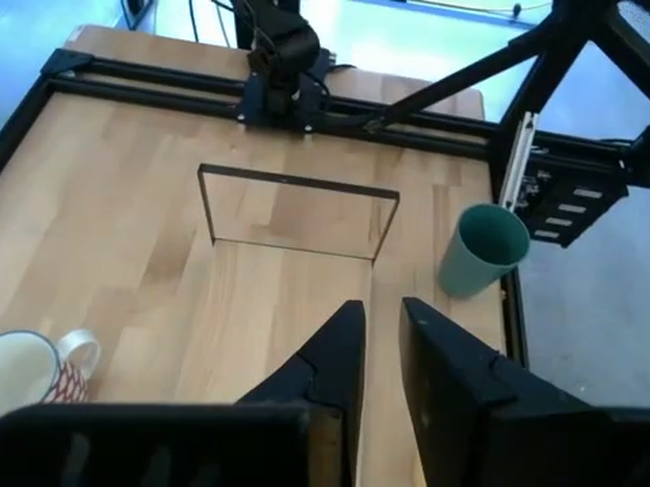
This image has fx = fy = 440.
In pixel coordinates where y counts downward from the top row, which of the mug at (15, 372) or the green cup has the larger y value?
the mug
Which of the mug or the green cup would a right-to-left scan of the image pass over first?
the green cup
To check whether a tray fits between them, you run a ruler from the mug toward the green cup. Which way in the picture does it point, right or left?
right
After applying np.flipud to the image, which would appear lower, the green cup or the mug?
the green cup
